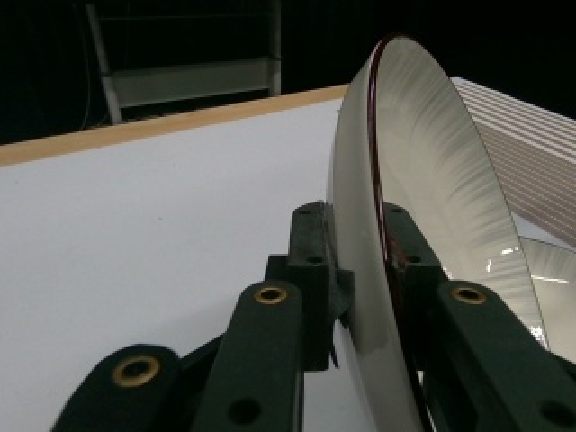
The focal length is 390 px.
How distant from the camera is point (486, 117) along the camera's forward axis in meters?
0.530

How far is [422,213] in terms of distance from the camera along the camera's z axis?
7.59 inches

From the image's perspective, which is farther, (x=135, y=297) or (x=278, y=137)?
(x=278, y=137)

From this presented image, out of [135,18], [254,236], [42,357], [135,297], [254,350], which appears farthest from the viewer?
[135,18]

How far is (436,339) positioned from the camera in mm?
71

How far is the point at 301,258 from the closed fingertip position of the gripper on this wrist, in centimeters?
3.1

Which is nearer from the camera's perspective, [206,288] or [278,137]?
[206,288]

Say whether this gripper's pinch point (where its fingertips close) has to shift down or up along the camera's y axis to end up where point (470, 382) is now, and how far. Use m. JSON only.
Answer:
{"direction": "down", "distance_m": 0.017}

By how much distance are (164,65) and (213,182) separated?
1504mm

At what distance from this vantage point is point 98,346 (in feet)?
0.763

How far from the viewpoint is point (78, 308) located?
254mm

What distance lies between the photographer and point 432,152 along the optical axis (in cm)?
19.0

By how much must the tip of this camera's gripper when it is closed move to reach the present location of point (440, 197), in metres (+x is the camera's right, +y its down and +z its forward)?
(0.063, -0.017, 0.084)

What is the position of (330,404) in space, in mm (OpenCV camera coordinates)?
(23, 101, 207)

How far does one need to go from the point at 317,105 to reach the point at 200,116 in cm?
16.5

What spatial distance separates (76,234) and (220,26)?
64.12 inches

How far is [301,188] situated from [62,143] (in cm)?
28.2

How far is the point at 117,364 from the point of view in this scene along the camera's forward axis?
0.194ft

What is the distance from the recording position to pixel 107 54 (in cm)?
156.4

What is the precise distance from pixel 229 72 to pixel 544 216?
1.656 meters

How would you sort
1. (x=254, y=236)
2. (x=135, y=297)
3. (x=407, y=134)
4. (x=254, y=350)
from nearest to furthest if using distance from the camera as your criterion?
(x=254, y=350)
(x=407, y=134)
(x=135, y=297)
(x=254, y=236)

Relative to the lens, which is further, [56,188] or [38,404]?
[56,188]

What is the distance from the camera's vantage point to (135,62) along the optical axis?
1627 millimetres

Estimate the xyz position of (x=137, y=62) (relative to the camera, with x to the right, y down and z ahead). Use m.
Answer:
(-0.614, -0.632, 1.630)

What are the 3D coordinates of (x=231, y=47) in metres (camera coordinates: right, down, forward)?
(-0.253, -0.757, 1.768)

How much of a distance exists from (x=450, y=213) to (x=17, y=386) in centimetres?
24.5

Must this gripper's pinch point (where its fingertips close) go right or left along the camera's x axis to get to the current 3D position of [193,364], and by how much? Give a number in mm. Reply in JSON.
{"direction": "left", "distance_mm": 31}
